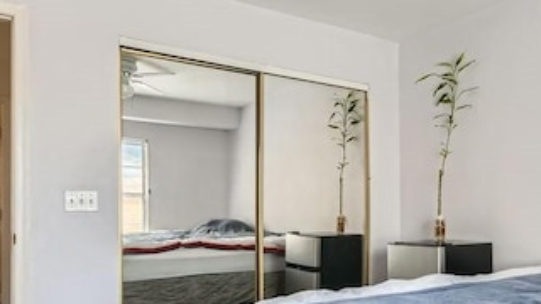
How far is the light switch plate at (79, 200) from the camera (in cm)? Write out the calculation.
Edge pixels: (64, 201), (98, 201)
Actual size ≈ 18.7 cm
Apparent size = 98 − 64 = 34 px
Focal length ≈ 480 px
Distance from the camera = focal length × actual size / apparent size = 480 × 18.7 / 34 = 264.0 cm
